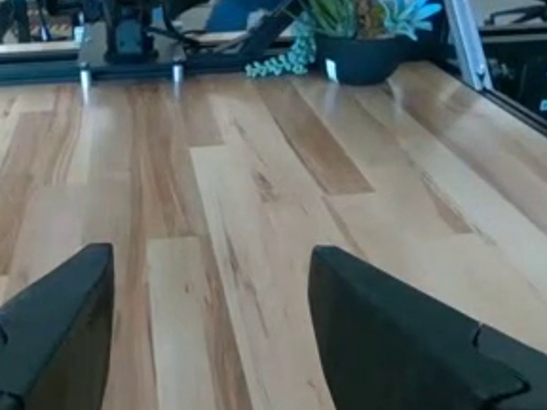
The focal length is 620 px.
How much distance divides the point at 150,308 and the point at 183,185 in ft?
0.50

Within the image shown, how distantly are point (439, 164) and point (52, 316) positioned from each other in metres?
0.49

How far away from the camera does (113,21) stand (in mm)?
678

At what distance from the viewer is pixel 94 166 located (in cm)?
51.1

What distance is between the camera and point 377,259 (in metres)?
0.41

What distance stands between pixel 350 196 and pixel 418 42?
36.5cm

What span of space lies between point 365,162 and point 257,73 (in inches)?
9.46

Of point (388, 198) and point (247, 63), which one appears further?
point (247, 63)

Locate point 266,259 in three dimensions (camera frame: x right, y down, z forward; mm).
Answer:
(-6, 35, 405)

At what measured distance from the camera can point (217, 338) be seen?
33.9 centimetres

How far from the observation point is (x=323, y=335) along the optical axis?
0.336 feet

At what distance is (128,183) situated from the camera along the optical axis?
0.49m

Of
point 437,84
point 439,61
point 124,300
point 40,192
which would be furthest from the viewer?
point 439,61

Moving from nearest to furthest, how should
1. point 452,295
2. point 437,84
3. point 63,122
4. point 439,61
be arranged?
point 452,295 < point 63,122 < point 437,84 < point 439,61

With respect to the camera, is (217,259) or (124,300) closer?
(124,300)

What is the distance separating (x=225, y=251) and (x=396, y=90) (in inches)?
14.24

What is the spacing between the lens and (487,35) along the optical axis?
0.80 meters

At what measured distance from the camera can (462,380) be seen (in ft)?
0.22

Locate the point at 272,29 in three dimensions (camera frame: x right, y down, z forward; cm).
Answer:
(-0.2, -20.7, 72.5)

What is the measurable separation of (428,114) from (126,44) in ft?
1.12

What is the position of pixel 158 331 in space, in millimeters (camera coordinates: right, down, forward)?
(-64, 70, 341)

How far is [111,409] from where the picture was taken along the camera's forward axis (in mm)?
291
